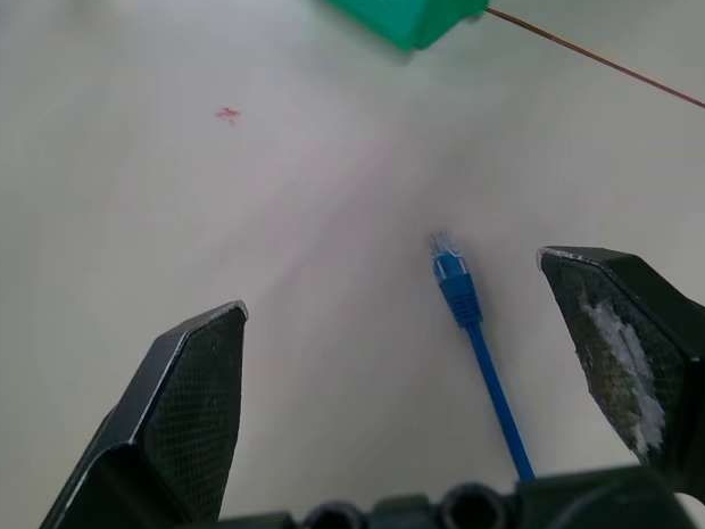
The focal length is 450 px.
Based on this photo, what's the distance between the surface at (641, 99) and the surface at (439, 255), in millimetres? The distance is about 153 millimetres.
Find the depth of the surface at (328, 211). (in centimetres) I'd estimate 19.8 centimetres.
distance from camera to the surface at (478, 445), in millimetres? Roughly 160 millimetres from the viewpoint.
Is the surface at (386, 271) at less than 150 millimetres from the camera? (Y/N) N
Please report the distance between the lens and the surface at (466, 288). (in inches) Roughly 7.1 inches from the viewpoint.
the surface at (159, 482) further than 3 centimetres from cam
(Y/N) Y
